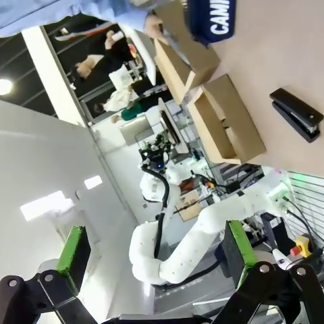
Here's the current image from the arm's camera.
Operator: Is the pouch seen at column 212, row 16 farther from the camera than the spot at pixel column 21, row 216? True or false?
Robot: False
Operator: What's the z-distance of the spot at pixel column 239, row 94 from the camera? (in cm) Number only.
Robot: 64.2
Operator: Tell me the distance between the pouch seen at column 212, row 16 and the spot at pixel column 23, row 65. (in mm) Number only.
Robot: 6792
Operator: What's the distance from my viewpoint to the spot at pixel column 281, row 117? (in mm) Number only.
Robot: 486
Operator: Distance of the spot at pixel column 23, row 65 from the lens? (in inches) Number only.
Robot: 219.0
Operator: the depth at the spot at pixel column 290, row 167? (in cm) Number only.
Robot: 55.1
